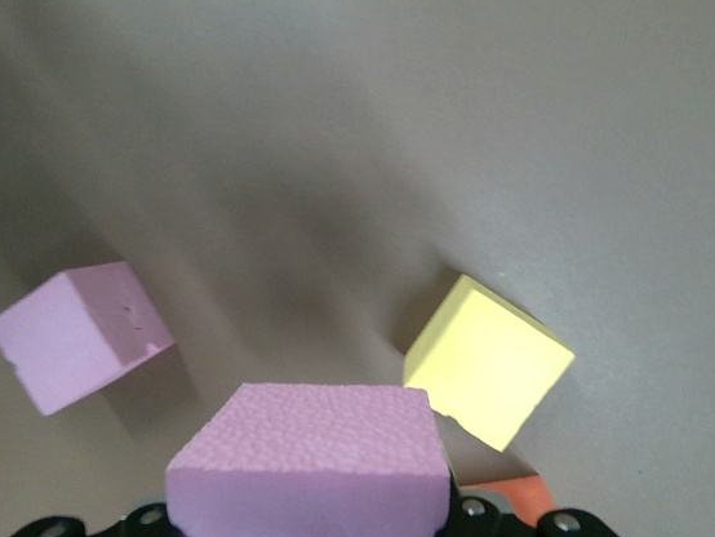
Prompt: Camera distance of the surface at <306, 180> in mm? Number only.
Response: 302

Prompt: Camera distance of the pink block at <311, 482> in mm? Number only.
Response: 107

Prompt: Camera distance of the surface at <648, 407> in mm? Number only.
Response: 286

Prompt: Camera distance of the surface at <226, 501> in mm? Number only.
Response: 108

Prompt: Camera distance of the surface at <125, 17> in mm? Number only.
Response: 308

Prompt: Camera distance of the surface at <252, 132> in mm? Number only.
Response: 304

